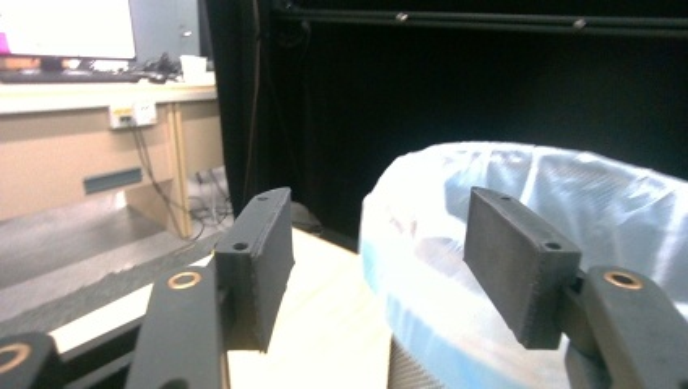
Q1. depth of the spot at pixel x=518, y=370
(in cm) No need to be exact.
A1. 13

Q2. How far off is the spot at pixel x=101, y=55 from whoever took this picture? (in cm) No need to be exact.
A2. 155

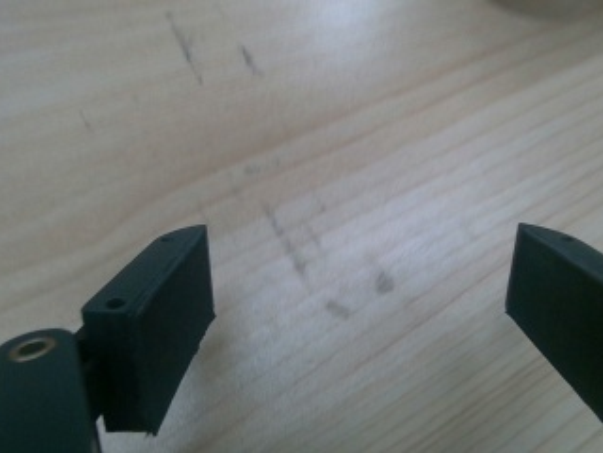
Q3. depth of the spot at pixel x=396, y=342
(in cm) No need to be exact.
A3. 13

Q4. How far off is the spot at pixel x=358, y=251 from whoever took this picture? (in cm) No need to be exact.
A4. 15

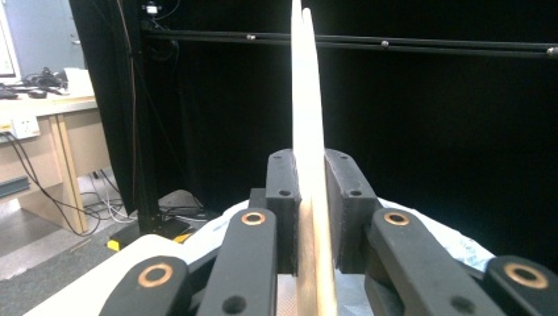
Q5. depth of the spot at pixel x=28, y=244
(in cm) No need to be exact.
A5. 147

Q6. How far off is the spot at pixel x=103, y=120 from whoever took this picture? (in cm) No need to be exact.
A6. 130

